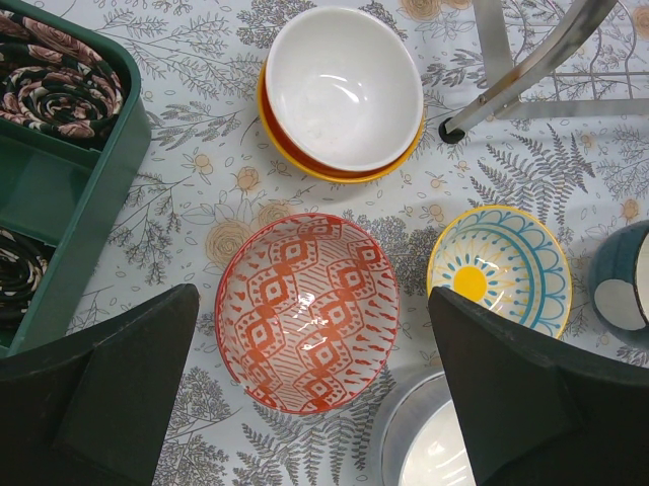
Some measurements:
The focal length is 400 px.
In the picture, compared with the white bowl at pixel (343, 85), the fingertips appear lower.
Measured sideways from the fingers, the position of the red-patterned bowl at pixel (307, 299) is 0.2 inches to the left.
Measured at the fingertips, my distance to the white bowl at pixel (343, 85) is 8.8 inches.
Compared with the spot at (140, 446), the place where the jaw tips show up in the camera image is higher.
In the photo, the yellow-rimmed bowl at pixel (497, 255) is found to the right of the gripper.
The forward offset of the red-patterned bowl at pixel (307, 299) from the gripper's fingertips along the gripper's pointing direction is 2.7 inches.
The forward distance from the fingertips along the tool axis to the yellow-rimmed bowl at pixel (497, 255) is 5.1 inches.
